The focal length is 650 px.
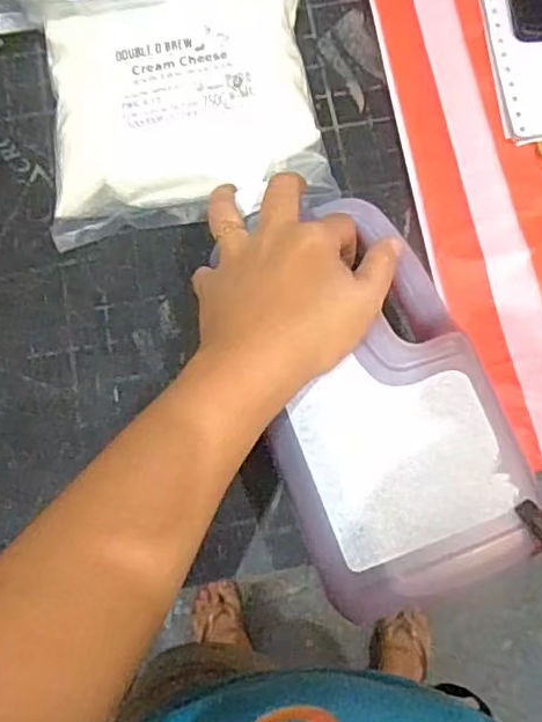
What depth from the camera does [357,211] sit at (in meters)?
0.40

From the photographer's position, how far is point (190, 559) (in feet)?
0.96

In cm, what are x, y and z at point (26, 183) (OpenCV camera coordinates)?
(-18.4, -13.4, 48.7)

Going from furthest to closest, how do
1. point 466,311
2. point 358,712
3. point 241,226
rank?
point 466,311
point 241,226
point 358,712

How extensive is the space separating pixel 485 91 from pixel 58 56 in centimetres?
32.0

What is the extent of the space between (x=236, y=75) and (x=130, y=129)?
0.271 ft

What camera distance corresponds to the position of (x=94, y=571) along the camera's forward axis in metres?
0.27

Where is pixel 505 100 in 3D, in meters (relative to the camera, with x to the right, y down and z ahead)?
(0.174, -0.194, 0.477)

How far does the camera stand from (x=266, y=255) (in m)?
0.34

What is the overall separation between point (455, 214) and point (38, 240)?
0.30 m

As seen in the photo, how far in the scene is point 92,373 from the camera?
449 millimetres

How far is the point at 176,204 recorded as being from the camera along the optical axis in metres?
0.46

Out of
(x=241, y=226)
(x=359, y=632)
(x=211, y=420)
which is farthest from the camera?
(x=359, y=632)

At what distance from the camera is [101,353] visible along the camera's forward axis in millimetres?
453

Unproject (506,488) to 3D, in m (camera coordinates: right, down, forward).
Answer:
(0.119, 0.065, 0.328)

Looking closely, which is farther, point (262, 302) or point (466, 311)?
point (466, 311)

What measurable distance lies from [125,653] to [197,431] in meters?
0.10

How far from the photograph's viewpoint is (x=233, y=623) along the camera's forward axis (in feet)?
3.98

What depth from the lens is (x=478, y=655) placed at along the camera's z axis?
121.4cm

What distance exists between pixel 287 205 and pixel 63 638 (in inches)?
9.31

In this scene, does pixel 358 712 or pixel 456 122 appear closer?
pixel 358 712

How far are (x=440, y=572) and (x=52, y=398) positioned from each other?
274 millimetres
